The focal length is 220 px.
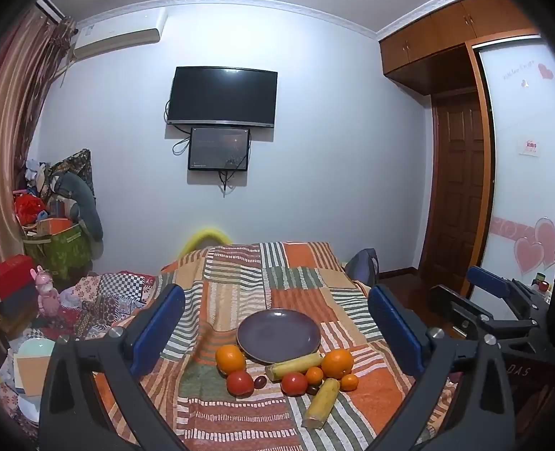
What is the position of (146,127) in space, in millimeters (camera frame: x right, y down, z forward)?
(-909, -672, 1216)

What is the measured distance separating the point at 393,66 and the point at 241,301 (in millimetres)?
2174

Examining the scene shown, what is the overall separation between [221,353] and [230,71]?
5.120ft

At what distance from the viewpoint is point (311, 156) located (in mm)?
1568

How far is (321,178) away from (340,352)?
1.43m

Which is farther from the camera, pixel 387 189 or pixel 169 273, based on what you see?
pixel 387 189

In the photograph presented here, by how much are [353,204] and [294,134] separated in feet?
2.44

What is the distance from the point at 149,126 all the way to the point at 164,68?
464mm

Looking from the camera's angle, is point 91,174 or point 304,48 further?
point 304,48

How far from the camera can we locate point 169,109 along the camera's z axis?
117.2 cm

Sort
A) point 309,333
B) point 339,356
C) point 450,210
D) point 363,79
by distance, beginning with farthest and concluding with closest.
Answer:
point 450,210
point 363,79
point 309,333
point 339,356

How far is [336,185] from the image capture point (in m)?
1.67

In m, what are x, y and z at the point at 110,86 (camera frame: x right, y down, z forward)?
(-1.252, -1.036, 1.038)

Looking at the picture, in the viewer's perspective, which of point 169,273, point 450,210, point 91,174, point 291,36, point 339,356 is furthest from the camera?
point 450,210

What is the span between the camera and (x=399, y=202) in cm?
189.3

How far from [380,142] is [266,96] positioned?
106.6cm

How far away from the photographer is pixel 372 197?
1.79 m

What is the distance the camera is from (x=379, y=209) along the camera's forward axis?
6.034 ft

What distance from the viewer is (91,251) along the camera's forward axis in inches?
49.61

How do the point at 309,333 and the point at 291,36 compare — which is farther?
the point at 291,36

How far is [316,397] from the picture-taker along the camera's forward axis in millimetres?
270

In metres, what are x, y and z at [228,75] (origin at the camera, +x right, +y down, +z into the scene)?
(-0.329, -1.010, 1.214)

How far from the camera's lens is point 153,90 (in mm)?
1159
